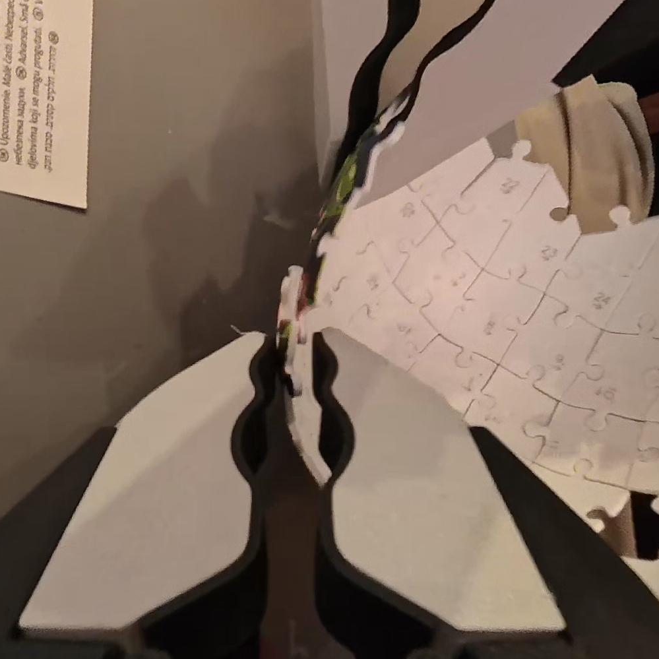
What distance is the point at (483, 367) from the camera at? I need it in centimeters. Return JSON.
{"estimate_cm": 18.8}
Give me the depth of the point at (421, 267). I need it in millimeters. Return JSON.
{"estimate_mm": 181}
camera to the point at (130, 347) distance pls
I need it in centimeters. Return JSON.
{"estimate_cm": 14.0}
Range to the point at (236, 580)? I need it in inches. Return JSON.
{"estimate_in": 2.6}
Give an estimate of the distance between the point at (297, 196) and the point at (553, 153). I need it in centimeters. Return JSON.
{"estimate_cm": 22.7}
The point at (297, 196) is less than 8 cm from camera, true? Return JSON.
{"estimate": false}
